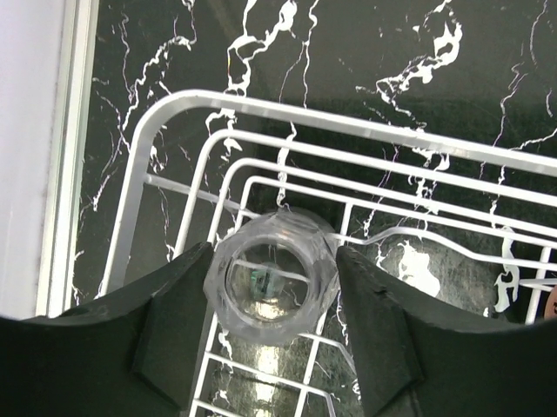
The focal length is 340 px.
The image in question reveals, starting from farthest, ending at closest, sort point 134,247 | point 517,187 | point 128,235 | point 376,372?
point 134,247 → point 517,187 → point 128,235 → point 376,372

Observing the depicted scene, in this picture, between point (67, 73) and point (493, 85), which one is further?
point (67, 73)

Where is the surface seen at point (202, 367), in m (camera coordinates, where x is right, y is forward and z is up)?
(-0.051, 0.223, -0.103)

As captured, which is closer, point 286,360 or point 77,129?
point 286,360

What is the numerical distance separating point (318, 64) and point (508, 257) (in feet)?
0.558

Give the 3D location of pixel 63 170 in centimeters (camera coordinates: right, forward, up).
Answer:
(-16.0, 24.8, 3.0)

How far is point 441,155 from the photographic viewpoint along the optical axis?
0.211 meters

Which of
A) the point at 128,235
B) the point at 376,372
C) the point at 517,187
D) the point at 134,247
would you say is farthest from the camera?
the point at 134,247

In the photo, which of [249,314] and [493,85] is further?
[493,85]

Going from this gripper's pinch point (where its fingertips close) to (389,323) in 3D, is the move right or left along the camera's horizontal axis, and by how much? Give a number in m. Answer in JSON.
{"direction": "right", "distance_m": 0.030}

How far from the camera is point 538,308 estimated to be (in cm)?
18.9

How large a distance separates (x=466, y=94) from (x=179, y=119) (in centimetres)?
18.9

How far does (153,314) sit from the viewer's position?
0.081m

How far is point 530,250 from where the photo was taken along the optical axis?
0.201m

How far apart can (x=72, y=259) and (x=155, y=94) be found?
133 millimetres

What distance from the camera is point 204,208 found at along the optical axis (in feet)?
0.760

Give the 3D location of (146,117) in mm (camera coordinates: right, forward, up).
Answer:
(-45, 114, 32)

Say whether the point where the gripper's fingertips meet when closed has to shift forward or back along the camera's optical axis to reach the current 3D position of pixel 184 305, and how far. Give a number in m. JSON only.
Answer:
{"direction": "back", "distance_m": 0.042}

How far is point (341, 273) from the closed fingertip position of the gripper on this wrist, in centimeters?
3.0

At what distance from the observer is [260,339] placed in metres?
0.134

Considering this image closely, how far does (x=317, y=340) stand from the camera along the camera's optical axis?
21.5cm

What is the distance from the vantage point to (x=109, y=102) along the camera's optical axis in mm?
245

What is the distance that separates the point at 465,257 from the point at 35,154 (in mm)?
314

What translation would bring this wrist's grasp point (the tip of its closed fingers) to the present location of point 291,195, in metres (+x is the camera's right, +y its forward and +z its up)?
(0.010, 0.074, 0.030)

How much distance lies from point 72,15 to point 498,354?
32.7 centimetres

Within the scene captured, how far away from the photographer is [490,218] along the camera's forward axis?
205mm

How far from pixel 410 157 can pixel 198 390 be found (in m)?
0.205
